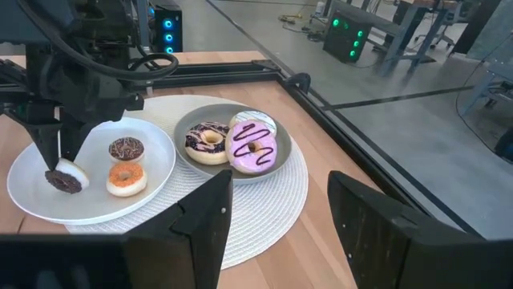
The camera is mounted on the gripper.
To center on the orange donut near [127, 181], the arm must translate left.
In this image, the grey plate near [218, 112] sits on the gripper's left.
The axial distance from the jaws to the orange donut near [127, 181] is 19.7 centimetres.
The fingertips lie closer to one of the pink donut near [252, 152] and the chocolate donut near [127, 147]: the pink donut.
Depth-wise, along the approach, the grey plate lies in front of the fingers by 38.3 centimetres.
